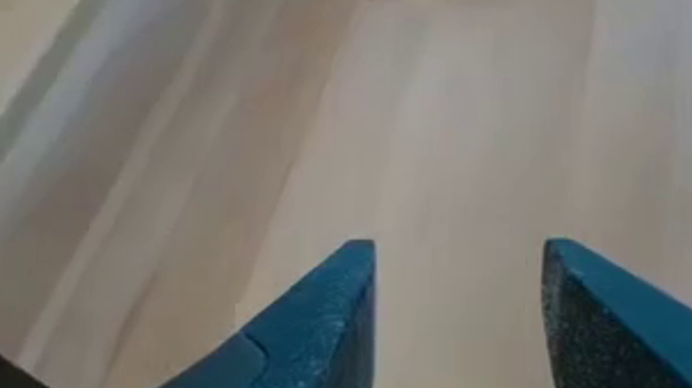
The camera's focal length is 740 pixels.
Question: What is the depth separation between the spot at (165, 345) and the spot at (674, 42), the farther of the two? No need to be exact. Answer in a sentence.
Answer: The spot at (674, 42) is more remote from the camera than the spot at (165, 345) by 2 inches.

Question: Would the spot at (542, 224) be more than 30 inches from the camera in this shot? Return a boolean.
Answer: false

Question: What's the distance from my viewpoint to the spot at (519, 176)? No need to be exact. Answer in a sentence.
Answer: Along the camera's viewing axis, the spot at (519, 176) is 15 inches out.

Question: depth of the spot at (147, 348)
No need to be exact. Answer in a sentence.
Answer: The camera is separated from the spot at (147, 348) by 14 inches.

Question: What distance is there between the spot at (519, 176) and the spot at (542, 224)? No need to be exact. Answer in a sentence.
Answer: In the real scene, the spot at (519, 176) and the spot at (542, 224) are separated by 1 inch, point to point.

